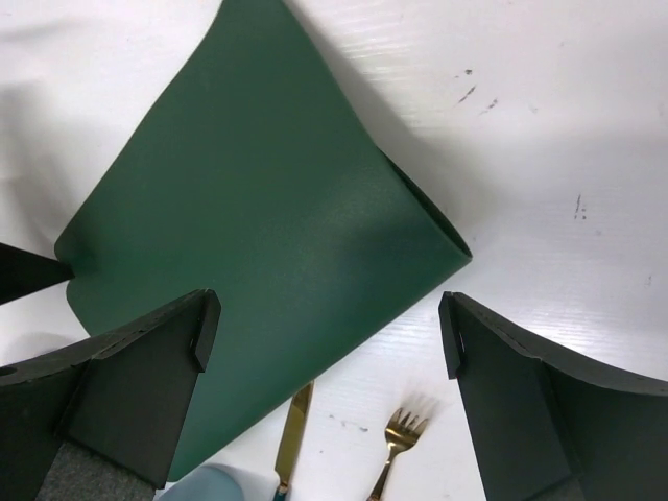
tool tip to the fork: 7.5 inches.
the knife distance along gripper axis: 0.8 inches.
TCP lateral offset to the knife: Left by 1.3 inches.
